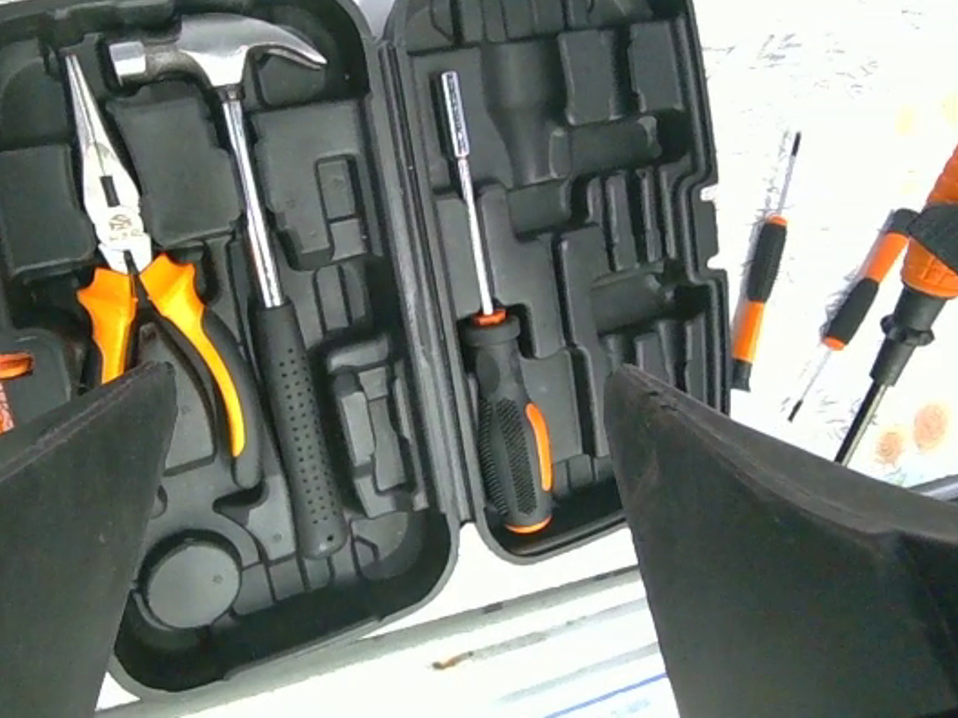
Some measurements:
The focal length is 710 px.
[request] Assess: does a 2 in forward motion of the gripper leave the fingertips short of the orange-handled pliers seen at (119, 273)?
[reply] Yes
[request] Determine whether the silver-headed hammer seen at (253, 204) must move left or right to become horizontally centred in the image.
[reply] Right
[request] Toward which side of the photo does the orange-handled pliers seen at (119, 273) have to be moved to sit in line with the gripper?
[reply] Right
